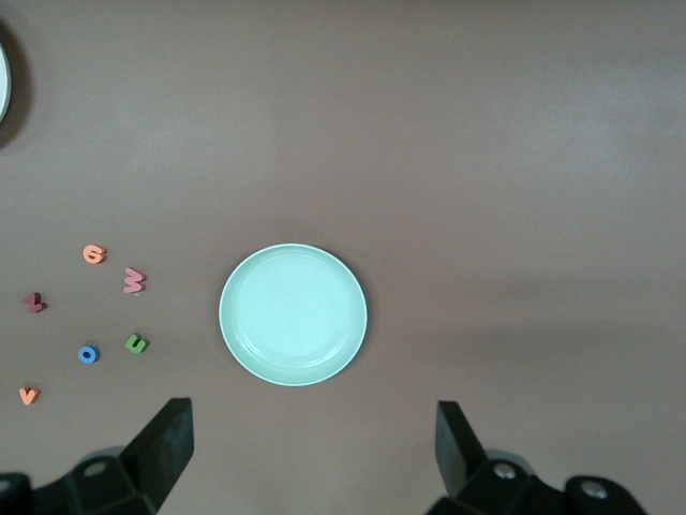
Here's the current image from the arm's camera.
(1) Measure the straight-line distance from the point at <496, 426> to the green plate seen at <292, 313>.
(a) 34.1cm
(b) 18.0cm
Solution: (a)
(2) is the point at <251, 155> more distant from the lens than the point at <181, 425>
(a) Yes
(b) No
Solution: (a)
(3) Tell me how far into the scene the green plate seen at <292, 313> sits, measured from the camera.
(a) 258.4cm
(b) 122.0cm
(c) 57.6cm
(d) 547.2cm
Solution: (c)
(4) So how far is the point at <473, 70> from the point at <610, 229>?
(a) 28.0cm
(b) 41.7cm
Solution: (a)
